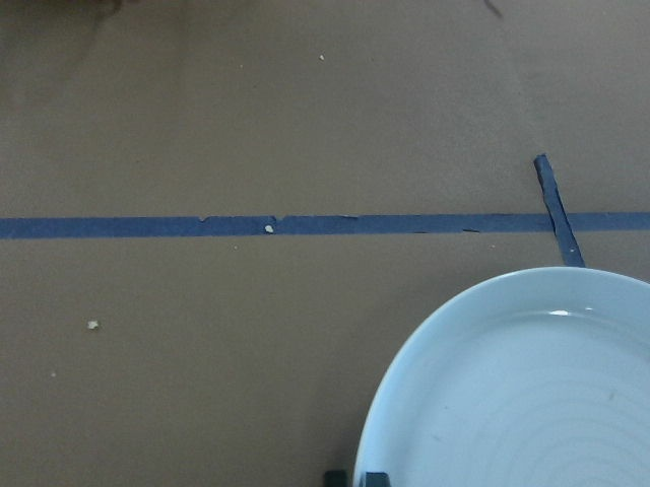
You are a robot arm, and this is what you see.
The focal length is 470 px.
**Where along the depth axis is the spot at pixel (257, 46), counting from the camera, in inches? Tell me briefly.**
The range from the camera to the spot at pixel (257, 46) is 10.1 in.

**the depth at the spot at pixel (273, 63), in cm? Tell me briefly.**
The spot at pixel (273, 63) has a depth from the camera of 25.2 cm.

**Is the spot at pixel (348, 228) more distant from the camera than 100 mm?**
Yes.

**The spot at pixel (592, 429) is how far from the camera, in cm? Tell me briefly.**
Seen from the camera, the spot at pixel (592, 429) lies at a depth of 17.5 cm.

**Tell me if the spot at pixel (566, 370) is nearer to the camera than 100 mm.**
No.

